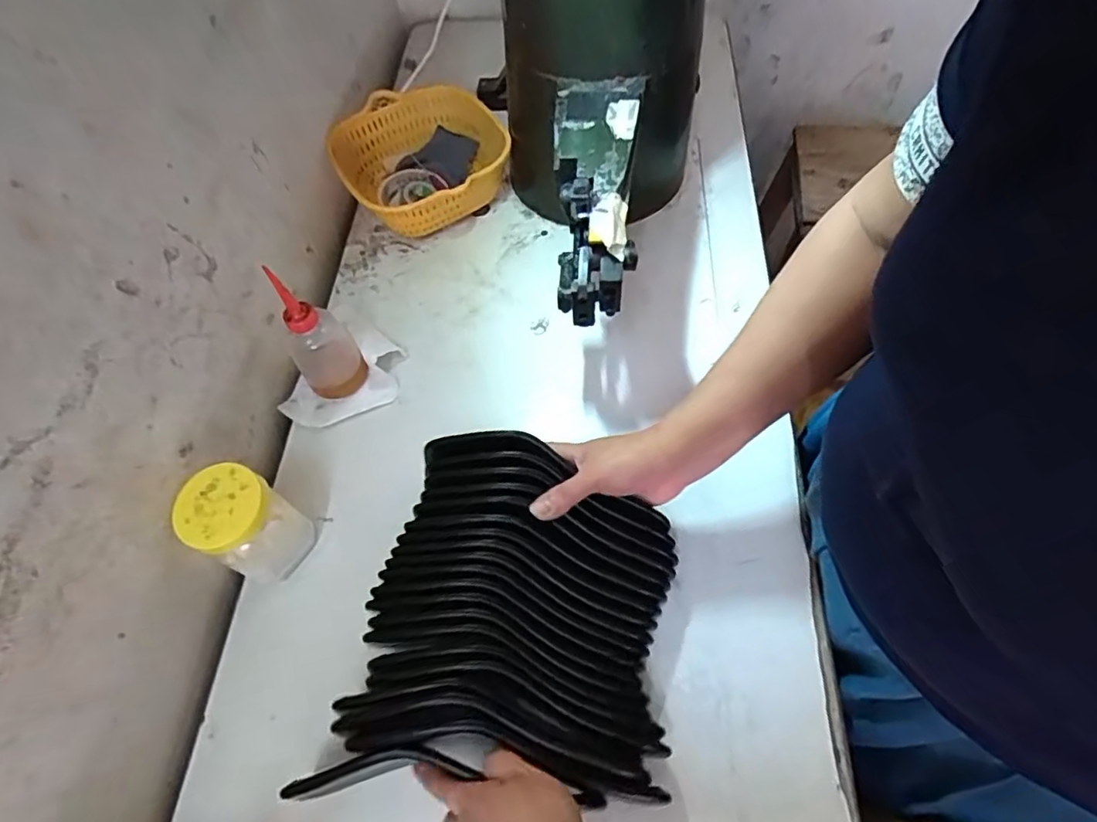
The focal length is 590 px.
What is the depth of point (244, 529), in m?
0.49
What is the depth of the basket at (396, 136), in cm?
77.0
